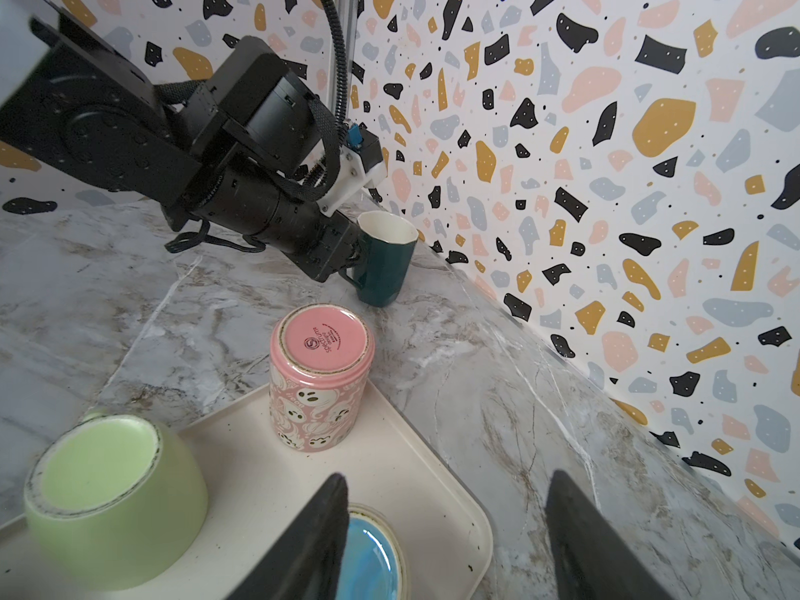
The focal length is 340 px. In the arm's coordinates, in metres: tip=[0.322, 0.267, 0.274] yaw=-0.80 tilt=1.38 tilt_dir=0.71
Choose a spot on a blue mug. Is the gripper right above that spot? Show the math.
Blue mug: at (370, 550)
Going straight down, the gripper lands: below the picture
Gap right in the picture ≈ -0.003 m
Gap up in the picture ≈ 0.027 m
Picture right, in the arm's axes = (cos(yaw), sin(yaw)) = (cos(-0.80), sin(-0.80)) = (0.697, -0.717)
Picture up, in the arm's axes = (-sin(yaw), cos(yaw)) = (0.717, 0.697)
Move = gap right · picture right + gap up · picture up = -0.003 · (0.697, -0.717) + 0.027 · (0.717, 0.697) = (0.017, 0.021) m
Target = tip + move = (0.322, 0.267) + (0.017, 0.021) = (0.339, 0.288) m
Distance to move = √(0.017² + 0.021²) = 0.027 m
Lined up (within 0.02 m)? 0.027 ≥ 0.02, so no
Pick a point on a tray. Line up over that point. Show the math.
Tray: at (433, 468)
Going straight down, the gripper lands: below the picture
Gap right in the picture ≈ 0.062 m
Gap up in the picture ≈ 0.135 m
Picture right, in the arm's axes = (cos(yaw), sin(yaw)) = (cos(-0.80), sin(-0.80)) = (0.697, -0.717)
Picture up, in the arm's axes = (-sin(yaw), cos(yaw)) = (0.717, 0.697)
Move = gap right · picture right + gap up · picture up = 0.062 · (0.697, -0.717) + 0.135 · (0.717, 0.697) = (0.140, 0.050) m
Target = tip + move = (0.322, 0.267) + (0.140, 0.050) = (0.462, 0.317) m
Distance to move = √(0.140² + 0.050²) = 0.149 m
Lined up to begin with (within 0.02 m)? 0.149 ≥ 0.02, so no
